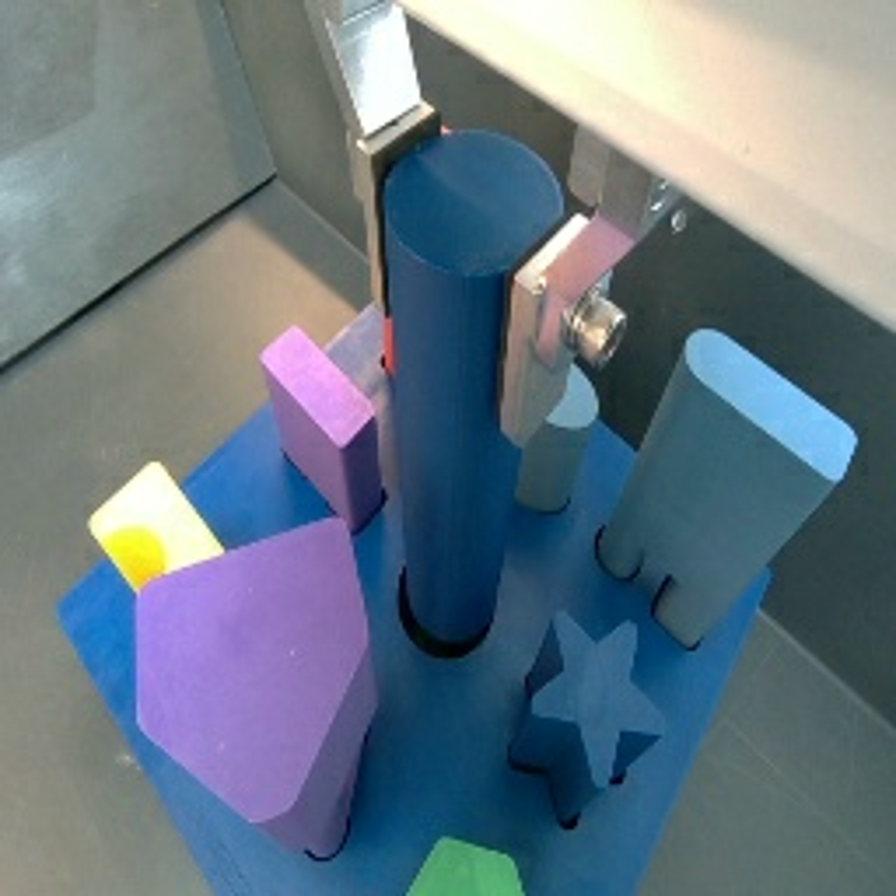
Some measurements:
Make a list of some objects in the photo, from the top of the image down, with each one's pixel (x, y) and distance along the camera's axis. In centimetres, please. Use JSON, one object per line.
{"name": "purple rectangular block", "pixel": [327, 428], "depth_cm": 21.6}
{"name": "light blue oval block", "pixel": [736, 456], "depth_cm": 17.3}
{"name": "yellow block", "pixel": [148, 530], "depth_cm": 19.4}
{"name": "purple hexagonal block", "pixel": [253, 663], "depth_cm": 12.6}
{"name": "blue star block", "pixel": [586, 722], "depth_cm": 17.0}
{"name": "blue board", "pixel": [432, 768], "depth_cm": 21.1}

